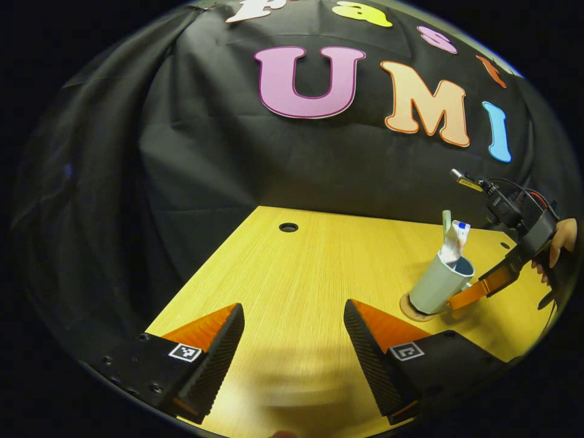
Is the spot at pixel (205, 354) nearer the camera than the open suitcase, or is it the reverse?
I don't see the open suitcase anywhere in the frame.
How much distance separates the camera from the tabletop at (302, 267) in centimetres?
Somewhere near 36.1 centimeters.
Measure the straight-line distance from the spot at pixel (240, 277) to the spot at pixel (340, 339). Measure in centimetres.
It comes to 20.8 centimeters.
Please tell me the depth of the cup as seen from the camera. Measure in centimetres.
Estimated at 21.0 centimeters.
